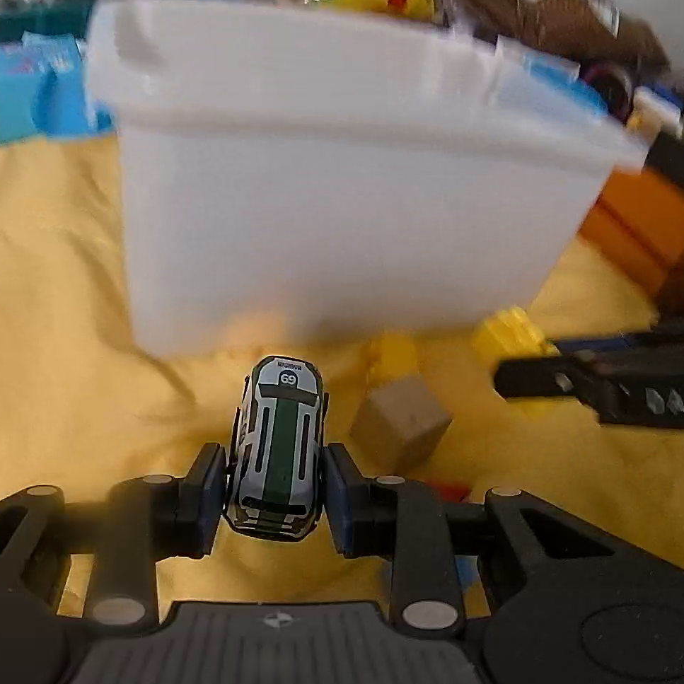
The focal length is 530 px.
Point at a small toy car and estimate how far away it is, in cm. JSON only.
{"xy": [278, 448], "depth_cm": 13.2}
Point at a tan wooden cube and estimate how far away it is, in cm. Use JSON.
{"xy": [400, 422], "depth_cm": 20.1}
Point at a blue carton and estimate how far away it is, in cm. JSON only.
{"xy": [39, 93], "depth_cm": 34.8}
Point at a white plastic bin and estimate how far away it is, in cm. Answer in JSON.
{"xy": [343, 203], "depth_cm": 19.3}
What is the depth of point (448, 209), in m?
0.208
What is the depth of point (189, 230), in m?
0.187
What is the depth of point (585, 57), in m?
0.449
